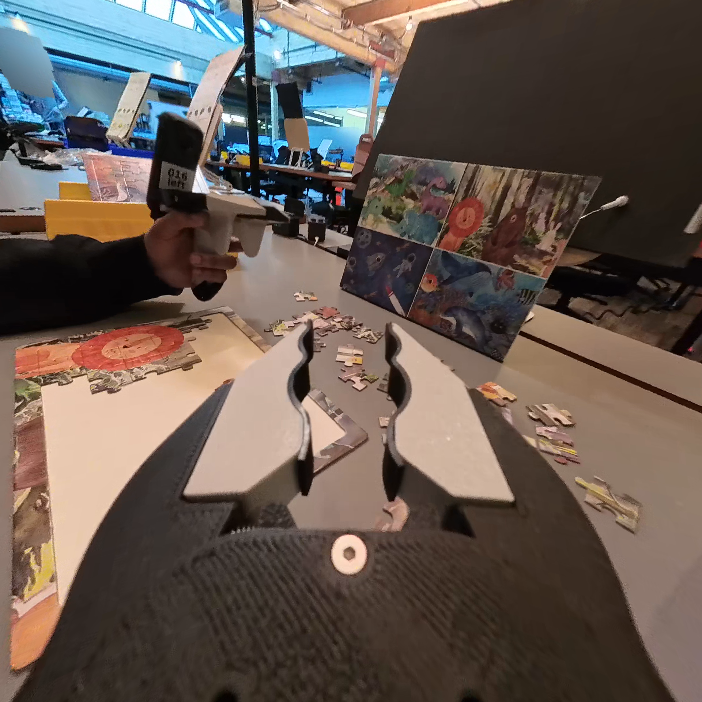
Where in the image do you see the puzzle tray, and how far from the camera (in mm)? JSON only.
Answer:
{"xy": [114, 437], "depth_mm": 227}

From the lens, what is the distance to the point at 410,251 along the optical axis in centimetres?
45.0

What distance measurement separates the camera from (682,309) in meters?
2.954

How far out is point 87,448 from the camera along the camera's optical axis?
21.6 cm

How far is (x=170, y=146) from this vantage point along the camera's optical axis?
13.10 inches

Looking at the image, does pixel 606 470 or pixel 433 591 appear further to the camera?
pixel 606 470

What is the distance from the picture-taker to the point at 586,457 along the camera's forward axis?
26.2 centimetres

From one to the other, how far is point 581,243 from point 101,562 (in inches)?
18.32

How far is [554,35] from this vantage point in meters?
0.359

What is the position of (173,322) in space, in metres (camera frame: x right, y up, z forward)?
(-0.226, 0.037, 0.376)

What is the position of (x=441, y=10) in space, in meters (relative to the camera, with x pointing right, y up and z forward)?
(1.475, 5.568, 4.820)

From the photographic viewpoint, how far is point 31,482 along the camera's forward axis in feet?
0.624

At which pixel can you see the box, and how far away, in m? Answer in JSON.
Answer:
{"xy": [459, 251], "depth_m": 0.405}

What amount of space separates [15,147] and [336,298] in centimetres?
260.4

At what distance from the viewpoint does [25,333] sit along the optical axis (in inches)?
12.96

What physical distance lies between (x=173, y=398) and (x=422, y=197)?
1.350 ft

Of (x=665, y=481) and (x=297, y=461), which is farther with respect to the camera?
(x=665, y=481)

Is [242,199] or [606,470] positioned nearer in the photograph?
[606,470]

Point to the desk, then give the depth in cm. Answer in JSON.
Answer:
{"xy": [592, 425], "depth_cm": 29.9}

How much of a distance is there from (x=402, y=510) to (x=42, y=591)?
0.197 meters
